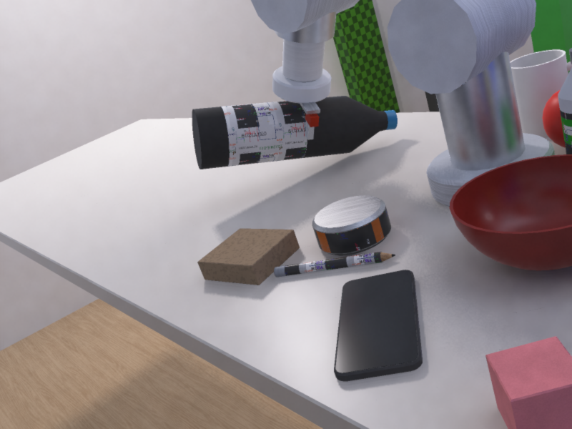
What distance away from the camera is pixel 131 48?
2.85 meters

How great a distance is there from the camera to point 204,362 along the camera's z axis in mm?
2175

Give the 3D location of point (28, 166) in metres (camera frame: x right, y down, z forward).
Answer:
(-1.142, -0.211, 2.711)

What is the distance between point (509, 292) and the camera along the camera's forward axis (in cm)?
51.3

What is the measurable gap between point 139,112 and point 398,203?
2.38 meters

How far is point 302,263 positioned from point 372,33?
3.04 m

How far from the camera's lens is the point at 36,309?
283.6cm

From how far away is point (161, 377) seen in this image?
7.116ft

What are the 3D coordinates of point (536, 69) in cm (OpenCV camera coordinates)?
(31.0, -17.9, 75.7)

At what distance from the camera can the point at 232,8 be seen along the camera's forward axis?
3.07m

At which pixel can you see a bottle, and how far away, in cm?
[282, 131], 87.7 cm

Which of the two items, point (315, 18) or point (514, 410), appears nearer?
point (514, 410)

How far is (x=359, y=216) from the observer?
0.66 meters

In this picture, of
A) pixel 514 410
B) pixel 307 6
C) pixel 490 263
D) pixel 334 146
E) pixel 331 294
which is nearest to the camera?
pixel 514 410

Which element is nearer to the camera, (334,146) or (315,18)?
(315,18)

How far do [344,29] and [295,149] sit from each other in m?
2.61

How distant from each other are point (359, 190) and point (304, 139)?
0.12 metres

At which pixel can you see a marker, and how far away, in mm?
(332, 264), 640 mm

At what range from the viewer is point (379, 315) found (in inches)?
20.76
